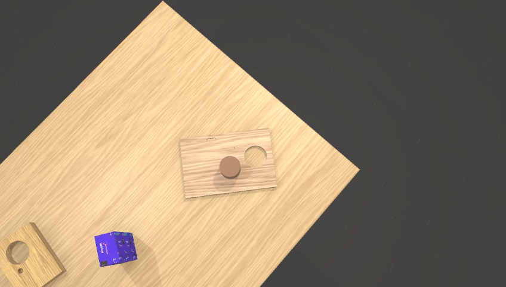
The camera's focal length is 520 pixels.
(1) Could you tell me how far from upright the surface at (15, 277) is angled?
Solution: About 90°.
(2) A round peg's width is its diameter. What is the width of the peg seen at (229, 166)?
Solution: About 44 millimetres.
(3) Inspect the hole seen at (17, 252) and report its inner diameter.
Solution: About 49 millimetres.
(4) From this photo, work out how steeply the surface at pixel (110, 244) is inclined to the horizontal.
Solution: About 0°.
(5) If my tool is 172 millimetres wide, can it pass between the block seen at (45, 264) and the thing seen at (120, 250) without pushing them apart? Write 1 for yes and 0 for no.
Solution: 0
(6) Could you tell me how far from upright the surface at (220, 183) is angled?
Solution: About 90°.
